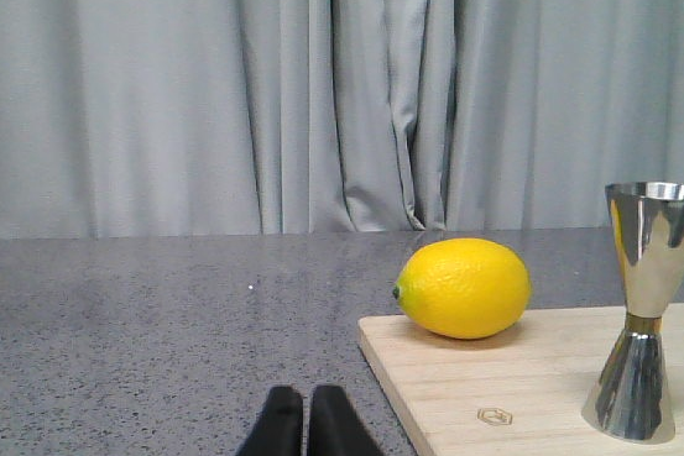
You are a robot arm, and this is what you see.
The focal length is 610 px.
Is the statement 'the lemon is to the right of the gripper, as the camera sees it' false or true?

true

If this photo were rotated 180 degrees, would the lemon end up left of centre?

yes

